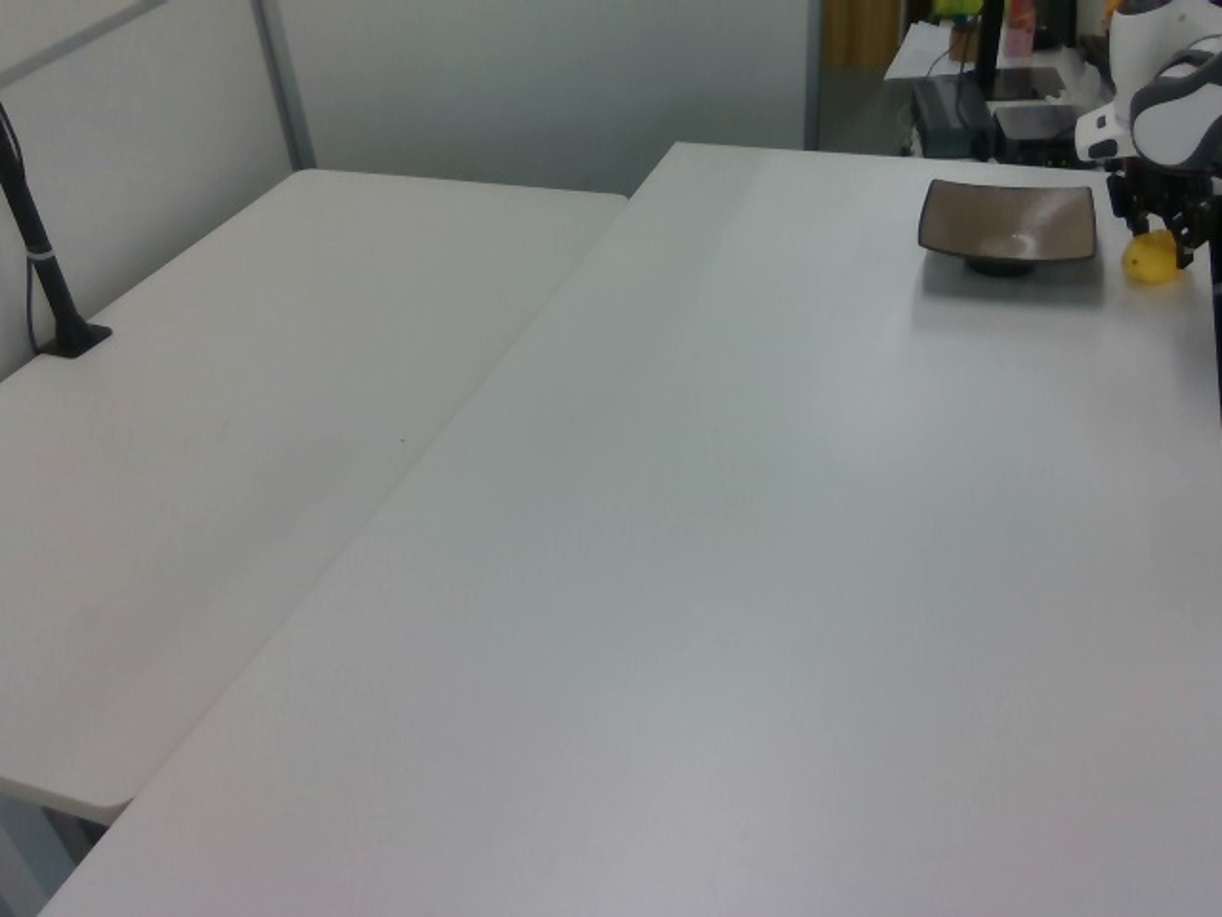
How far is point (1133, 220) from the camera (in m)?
1.45
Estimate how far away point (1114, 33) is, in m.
1.25
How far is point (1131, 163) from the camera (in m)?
1.35
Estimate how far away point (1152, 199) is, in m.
1.40
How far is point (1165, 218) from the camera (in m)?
1.39
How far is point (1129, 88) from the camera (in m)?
1.27
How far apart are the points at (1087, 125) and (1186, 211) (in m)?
0.17
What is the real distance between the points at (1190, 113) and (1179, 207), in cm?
25.4
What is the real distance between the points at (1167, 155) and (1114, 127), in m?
0.16
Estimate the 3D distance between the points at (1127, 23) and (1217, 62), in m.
0.15
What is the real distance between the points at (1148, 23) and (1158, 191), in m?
0.22
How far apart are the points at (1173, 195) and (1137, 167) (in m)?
0.06
